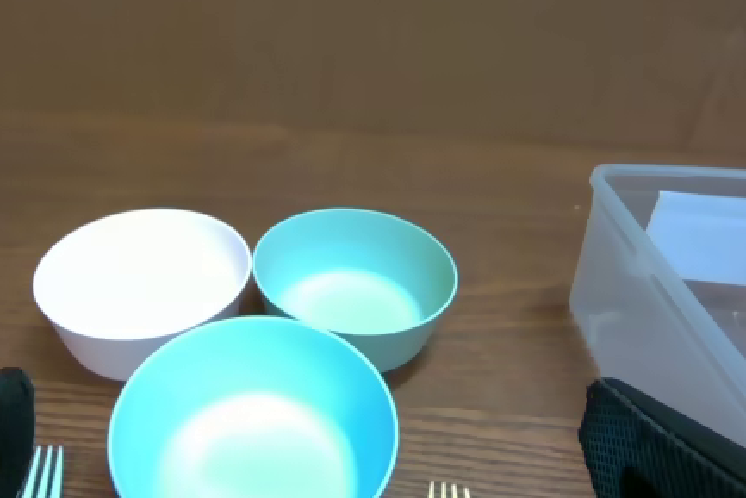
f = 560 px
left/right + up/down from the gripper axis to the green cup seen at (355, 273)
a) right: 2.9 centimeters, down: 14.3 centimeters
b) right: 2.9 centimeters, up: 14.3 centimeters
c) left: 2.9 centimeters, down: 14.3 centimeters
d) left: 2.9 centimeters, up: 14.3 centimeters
a
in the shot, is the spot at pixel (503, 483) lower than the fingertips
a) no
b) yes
b
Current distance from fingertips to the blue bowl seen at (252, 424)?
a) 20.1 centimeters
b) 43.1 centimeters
a
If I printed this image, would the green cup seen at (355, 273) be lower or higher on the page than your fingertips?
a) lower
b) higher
b
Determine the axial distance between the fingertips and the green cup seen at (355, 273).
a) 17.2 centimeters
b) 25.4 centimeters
b
